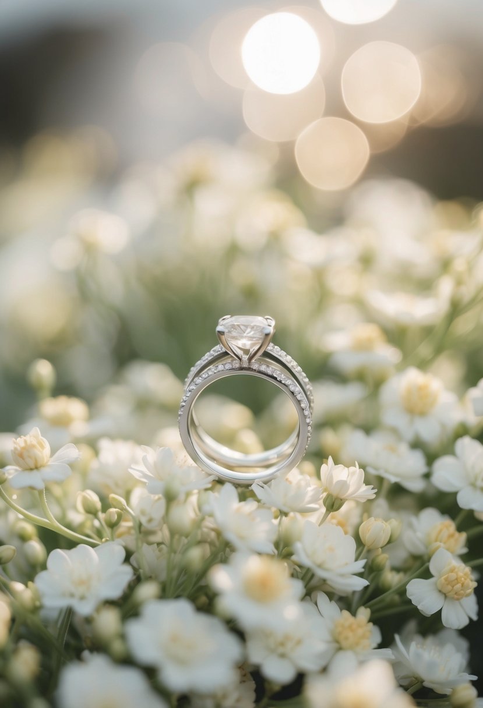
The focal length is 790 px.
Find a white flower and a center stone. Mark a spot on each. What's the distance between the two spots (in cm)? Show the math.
White flower: pixel (183, 646), depth ≈ 9.5 cm
Center stone: pixel (245, 331), depth ≈ 12.4 cm
Offset in the image plane ≈ 3.9 cm
Depth offset = 12.4 − 9.5 = 2.9 cm
Distance = √(offset in the image plane² + depth offset²) = √(3.9² + 2.9²) = 4.9 cm
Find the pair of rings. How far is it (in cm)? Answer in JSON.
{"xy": [250, 361], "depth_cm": 12.7}
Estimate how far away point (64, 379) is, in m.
0.19
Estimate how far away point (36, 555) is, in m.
0.11
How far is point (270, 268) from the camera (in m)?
0.18
